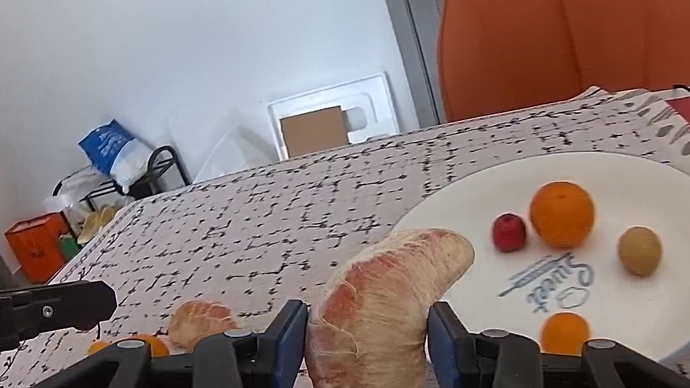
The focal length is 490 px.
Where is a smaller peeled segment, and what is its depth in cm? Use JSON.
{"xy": [203, 322], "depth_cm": 30.6}
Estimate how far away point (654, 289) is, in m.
0.228
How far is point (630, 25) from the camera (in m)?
0.673
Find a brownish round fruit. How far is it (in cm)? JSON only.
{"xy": [639, 250], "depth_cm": 23.5}
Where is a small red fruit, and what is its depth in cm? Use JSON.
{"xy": [509, 231], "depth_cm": 29.4}
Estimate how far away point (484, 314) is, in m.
0.259
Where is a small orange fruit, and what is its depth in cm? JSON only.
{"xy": [566, 332], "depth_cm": 20.5}
